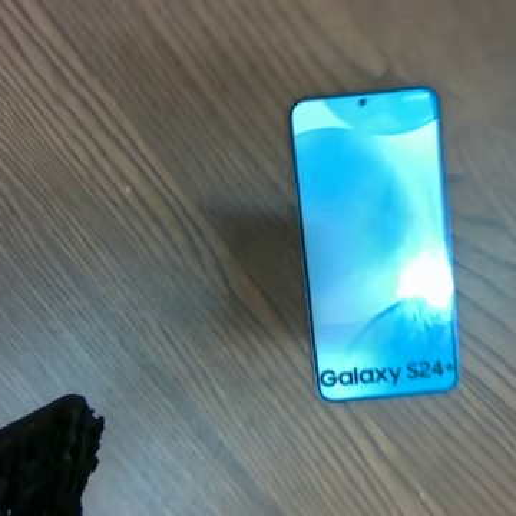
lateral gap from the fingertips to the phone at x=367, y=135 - right 2.3 cm
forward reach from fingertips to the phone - 16.5 cm
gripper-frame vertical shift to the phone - up 2.5 cm
